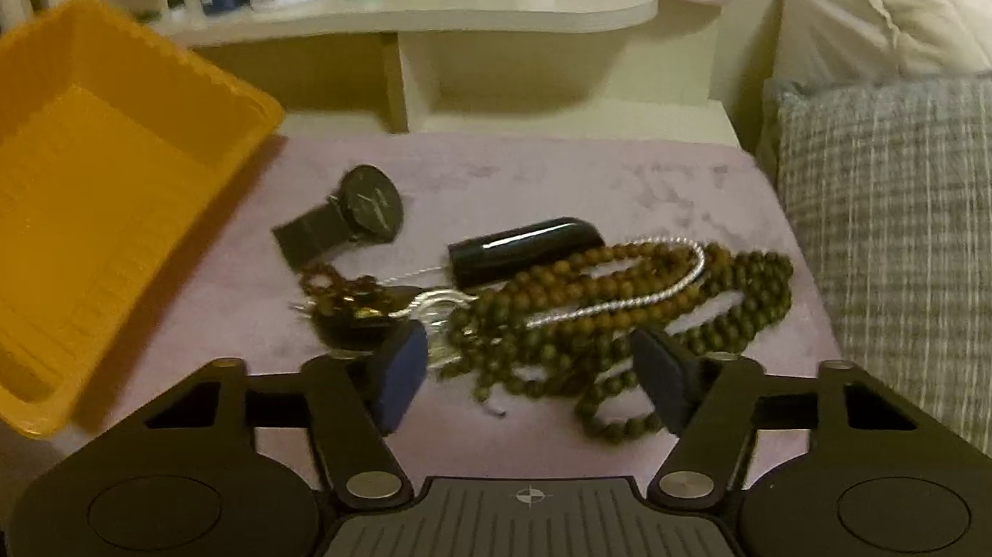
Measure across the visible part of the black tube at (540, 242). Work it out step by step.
True size ≈ 7.3 cm
Edge pixels: (450, 271), (593, 225)
Apparent size = √((593 − 450)² + (271 − 225)²) = 150 px
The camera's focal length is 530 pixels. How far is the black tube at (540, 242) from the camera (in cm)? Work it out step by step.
Depth = focal length × true size ÷ apparent size = 530 × 7.3 ÷ 150 = 25.8 cm
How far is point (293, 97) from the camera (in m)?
0.438
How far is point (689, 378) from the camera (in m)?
0.089
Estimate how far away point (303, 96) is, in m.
0.438
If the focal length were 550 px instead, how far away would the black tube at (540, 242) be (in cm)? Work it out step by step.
Depth = focal length × true size ÷ apparent size = 550 × 7.3 ÷ 150 = 26.8 cm
